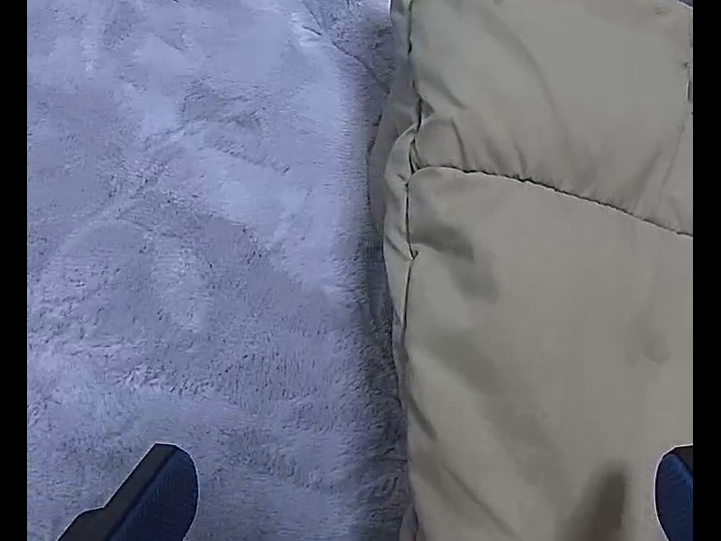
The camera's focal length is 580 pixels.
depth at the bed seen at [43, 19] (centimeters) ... 16.7
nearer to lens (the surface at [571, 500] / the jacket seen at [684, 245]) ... surface at [571, 500]
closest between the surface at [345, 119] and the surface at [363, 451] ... surface at [363, 451]
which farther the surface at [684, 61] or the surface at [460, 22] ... surface at [684, 61]
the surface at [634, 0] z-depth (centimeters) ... 16.5
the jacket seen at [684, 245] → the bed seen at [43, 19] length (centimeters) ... 21.9
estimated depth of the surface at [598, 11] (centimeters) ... 15.6
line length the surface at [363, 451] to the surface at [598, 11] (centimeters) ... 15.0
